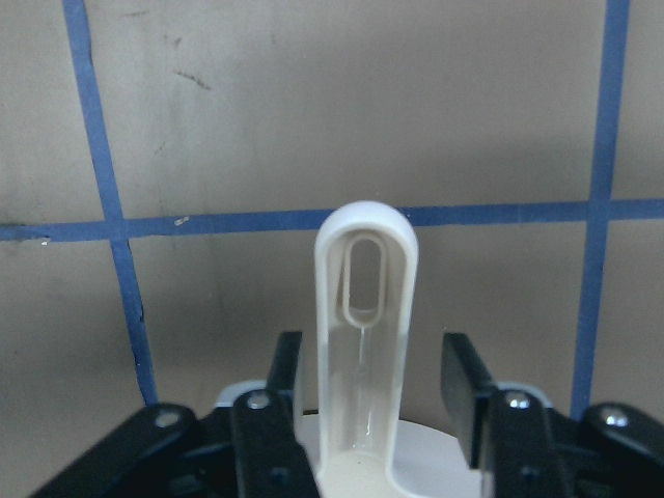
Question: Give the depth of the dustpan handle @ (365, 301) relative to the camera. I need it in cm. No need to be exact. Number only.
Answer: 24

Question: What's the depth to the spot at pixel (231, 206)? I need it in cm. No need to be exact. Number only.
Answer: 24

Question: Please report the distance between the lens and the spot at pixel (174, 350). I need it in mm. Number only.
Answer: 258

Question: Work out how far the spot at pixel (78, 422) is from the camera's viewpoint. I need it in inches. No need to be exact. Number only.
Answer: 11

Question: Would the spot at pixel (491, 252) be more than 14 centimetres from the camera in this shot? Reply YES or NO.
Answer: YES

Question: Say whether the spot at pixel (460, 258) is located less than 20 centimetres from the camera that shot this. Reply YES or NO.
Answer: NO

